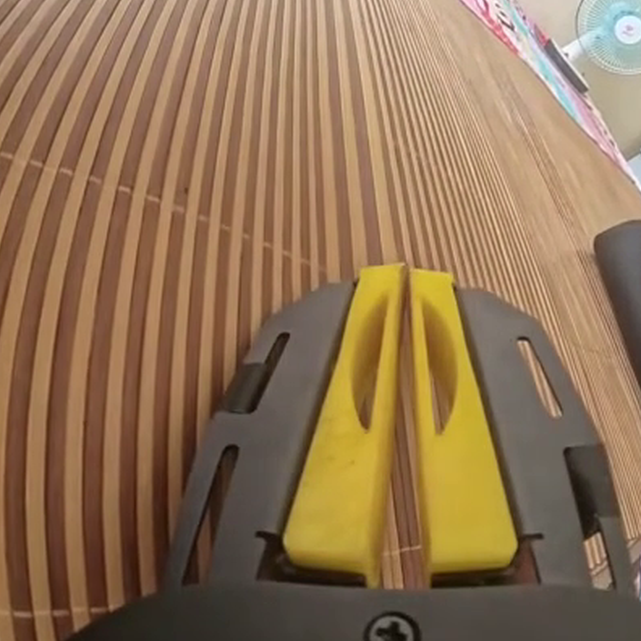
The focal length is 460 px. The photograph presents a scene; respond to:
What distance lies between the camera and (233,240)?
0.671 feet

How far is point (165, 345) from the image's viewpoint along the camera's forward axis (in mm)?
167

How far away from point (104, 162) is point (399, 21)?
18.20 inches

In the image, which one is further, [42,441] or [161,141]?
[161,141]

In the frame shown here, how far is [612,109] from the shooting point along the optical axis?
2439 millimetres

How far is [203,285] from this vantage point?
18.6 centimetres

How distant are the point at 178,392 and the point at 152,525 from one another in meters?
0.047

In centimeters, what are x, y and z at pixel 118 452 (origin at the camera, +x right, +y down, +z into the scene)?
(-6.7, 4.3, 14.2)

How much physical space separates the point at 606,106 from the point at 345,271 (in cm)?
317.0

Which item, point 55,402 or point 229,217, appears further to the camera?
point 229,217

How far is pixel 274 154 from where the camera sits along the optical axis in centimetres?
24.4

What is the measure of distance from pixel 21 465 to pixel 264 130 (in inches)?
8.05

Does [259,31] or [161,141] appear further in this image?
[259,31]

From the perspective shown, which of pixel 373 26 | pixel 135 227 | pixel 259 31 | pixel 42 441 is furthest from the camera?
pixel 373 26

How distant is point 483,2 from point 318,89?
1.288 m

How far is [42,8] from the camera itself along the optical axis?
0.175 metres

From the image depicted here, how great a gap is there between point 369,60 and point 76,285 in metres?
0.339

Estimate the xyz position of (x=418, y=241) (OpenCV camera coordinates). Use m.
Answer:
(0.066, -0.053, 0.301)

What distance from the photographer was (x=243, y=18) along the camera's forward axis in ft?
0.905

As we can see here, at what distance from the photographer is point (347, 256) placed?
0.248 metres

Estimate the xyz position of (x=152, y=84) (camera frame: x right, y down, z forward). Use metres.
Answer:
(-0.089, -0.114, 0.207)

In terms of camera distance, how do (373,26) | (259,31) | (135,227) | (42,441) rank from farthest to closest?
(373,26) > (259,31) > (135,227) > (42,441)

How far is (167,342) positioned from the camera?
0.549 ft
